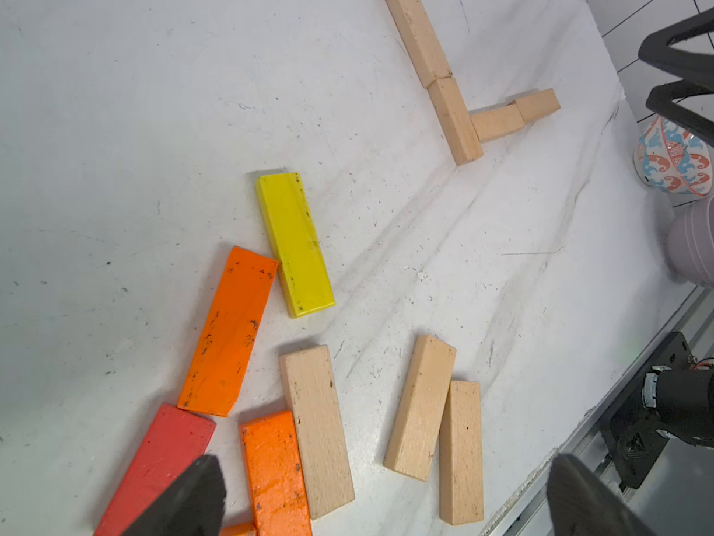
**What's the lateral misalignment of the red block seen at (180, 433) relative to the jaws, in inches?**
Left 4.0 in

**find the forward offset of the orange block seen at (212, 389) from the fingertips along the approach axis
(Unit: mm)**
About 96 mm

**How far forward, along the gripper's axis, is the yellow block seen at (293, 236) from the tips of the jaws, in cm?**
About 16.9 cm

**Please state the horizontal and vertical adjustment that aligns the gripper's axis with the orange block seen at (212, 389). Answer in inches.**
Left 3.5 in and down 2.9 in

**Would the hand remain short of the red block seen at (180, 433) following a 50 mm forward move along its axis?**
Yes

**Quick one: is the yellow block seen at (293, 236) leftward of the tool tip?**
Yes

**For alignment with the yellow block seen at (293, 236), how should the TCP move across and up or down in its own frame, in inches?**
Left 2.1 in and down 0.8 in

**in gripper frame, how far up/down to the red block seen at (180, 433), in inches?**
Down 3.2 in

